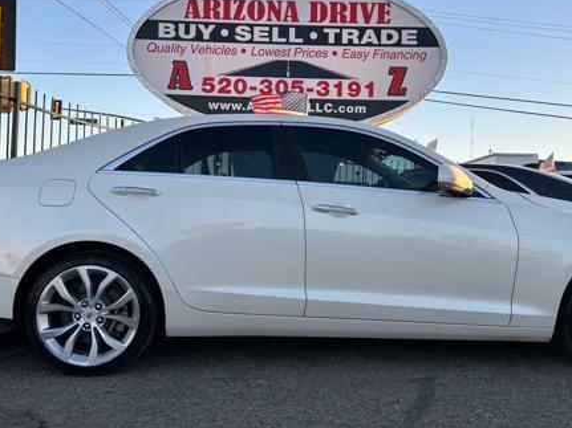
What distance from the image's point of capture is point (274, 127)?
13.1ft

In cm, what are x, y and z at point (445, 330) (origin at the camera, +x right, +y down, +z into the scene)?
(97, 71, 375)

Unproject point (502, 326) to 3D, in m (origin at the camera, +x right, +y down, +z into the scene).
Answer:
(1.32, 0.69, 3.75)

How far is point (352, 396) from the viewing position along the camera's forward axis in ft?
11.2

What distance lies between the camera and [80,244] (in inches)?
147

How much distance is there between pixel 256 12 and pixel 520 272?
20.0 ft

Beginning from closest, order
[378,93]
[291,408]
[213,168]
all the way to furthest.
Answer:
[291,408]
[213,168]
[378,93]

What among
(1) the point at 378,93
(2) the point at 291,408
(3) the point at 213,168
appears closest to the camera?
(2) the point at 291,408

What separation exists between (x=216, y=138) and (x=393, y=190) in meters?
1.16

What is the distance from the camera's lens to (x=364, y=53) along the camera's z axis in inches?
338

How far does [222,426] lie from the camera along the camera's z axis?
9.96ft

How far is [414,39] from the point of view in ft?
27.7

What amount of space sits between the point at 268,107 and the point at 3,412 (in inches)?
211

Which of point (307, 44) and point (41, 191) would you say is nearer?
point (41, 191)

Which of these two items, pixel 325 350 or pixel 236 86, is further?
pixel 236 86

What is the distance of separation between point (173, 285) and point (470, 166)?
4.07 m

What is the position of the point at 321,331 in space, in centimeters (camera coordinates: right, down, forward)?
(22, 71, 376)

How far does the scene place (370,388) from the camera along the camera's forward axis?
3.53 m

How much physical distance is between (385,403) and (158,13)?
686 centimetres

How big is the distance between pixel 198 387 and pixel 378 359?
1212 millimetres

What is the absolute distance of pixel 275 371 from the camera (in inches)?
151

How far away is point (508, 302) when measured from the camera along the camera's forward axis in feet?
12.3

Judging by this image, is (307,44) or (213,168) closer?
(213,168)
